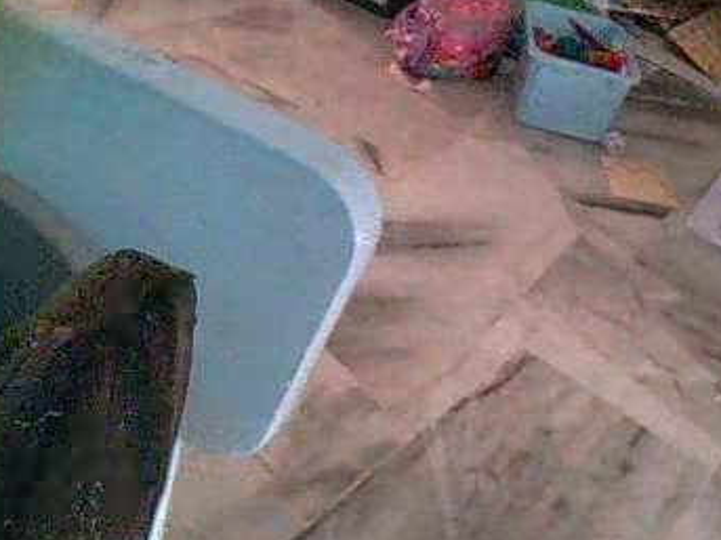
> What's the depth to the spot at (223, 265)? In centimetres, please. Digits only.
41.1
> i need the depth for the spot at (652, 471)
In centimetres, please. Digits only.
112.8
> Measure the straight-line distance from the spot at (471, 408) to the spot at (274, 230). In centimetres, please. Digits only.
80.6
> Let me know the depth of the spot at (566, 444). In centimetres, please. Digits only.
113.5
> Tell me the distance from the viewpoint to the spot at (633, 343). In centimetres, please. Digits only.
131.5
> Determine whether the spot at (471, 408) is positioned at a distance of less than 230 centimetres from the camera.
Yes
